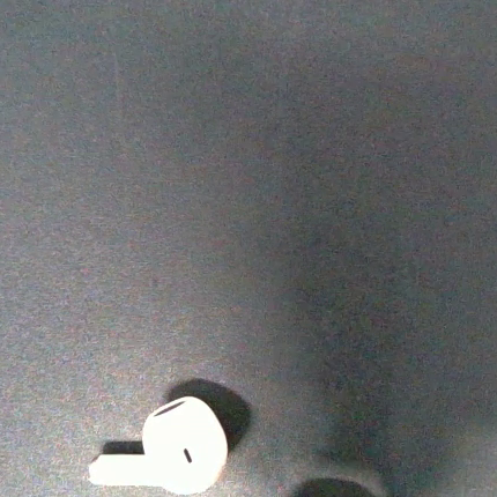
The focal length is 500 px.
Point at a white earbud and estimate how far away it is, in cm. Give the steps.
Pixel: (179, 465)
Edge pixels: (142, 434), (190, 493)
Size in the image = sqrt((190 - 142)**2 + (493 - 434)**2) = 76 px
Physical size ~ 1.5 cm
Distance from the camera = focal length * physical size / size in the image = 500 * 1.5 / 76 = 9.9 cm
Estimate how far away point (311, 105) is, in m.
0.092
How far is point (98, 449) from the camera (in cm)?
10.9
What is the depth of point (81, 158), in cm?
9.6
